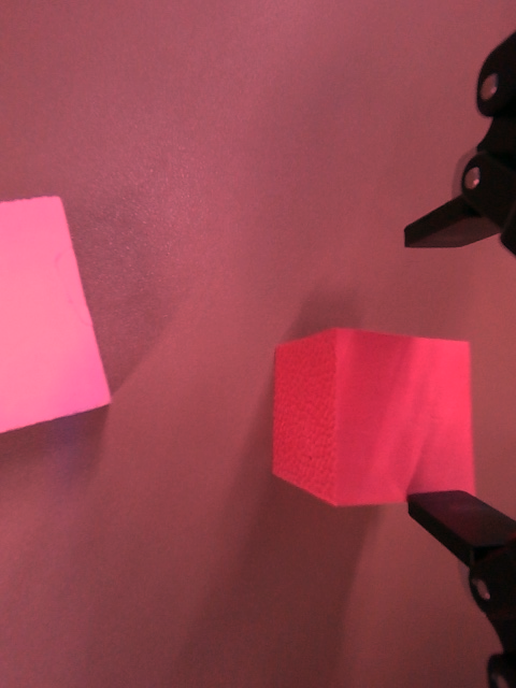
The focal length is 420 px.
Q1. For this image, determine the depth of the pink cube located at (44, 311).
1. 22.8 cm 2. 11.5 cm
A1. 2. 11.5 cm

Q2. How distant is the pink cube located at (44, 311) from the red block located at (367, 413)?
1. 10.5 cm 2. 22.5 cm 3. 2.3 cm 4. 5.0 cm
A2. 1. 10.5 cm

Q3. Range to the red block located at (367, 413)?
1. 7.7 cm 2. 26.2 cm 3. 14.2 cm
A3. 3. 14.2 cm

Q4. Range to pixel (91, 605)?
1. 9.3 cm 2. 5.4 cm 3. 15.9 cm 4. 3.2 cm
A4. 3. 15.9 cm

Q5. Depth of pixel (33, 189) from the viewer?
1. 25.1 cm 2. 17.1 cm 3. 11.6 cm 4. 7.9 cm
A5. 2. 17.1 cm

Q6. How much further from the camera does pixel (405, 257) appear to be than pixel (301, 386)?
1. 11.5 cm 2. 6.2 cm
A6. 2. 6.2 cm

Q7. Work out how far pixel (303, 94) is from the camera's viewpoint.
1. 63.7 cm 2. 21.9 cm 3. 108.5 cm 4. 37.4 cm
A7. 2. 21.9 cm

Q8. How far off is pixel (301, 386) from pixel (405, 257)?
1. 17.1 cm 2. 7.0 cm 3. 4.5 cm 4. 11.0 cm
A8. 4. 11.0 cm

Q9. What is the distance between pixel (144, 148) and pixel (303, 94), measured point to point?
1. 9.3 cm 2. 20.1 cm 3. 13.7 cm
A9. 1. 9.3 cm

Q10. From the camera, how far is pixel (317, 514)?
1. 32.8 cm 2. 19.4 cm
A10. 2. 19.4 cm

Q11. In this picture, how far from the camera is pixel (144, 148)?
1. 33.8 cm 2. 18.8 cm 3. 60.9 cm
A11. 2. 18.8 cm

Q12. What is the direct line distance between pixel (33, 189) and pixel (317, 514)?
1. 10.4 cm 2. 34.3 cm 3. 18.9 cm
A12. 3. 18.9 cm

